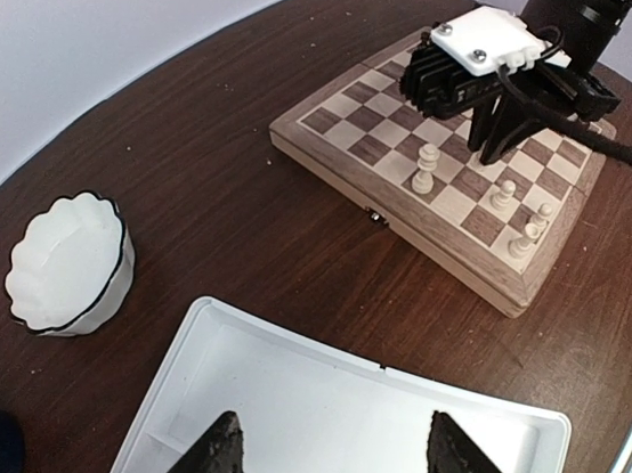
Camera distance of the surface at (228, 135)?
40.2 centimetres
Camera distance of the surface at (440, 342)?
27.1 centimetres
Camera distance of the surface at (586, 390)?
23.5 centimetres
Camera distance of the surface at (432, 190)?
31.4 centimetres
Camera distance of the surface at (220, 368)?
26.9 centimetres
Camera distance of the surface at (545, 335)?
26.3 centimetres
